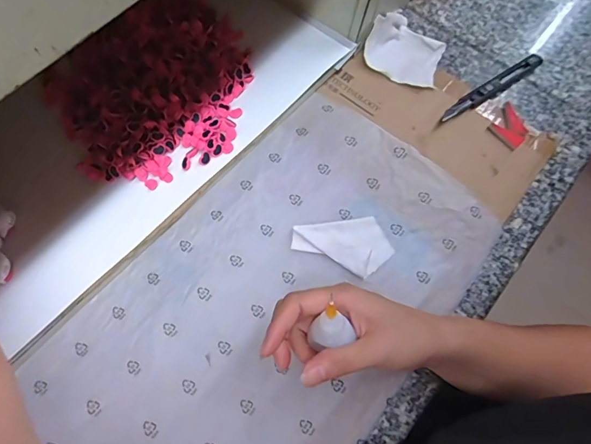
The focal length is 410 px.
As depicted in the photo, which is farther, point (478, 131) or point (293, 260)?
point (478, 131)

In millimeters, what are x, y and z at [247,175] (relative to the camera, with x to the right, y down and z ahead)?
(-46, -43, 376)

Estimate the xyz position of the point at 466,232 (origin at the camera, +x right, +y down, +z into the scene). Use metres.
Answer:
(0.148, 0.010, 0.381)

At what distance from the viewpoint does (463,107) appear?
443 mm

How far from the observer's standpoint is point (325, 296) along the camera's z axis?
0.275m

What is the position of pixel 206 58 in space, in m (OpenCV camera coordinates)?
(-0.088, -0.158, 0.396)

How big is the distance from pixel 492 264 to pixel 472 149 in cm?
11.6

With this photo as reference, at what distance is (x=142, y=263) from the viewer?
338 millimetres

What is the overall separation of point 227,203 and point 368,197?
0.416 ft

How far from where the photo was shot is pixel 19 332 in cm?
28.9

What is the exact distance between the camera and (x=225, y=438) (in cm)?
29.0

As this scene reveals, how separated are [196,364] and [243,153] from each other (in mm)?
187

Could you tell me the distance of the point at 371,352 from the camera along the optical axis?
0.262 meters

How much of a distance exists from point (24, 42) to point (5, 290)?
0.239 metres

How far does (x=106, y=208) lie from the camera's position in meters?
0.339

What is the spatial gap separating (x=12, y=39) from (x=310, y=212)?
0.265 meters

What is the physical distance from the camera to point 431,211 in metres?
0.381

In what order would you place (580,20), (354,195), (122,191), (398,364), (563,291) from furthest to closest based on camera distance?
(563,291)
(580,20)
(354,195)
(122,191)
(398,364)

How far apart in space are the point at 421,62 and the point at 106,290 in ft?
1.291

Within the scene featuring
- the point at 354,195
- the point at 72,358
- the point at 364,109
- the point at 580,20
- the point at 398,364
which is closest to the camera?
the point at 398,364

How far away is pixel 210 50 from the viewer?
399 millimetres

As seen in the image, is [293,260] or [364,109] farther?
[364,109]

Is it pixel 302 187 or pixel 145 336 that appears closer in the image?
pixel 145 336
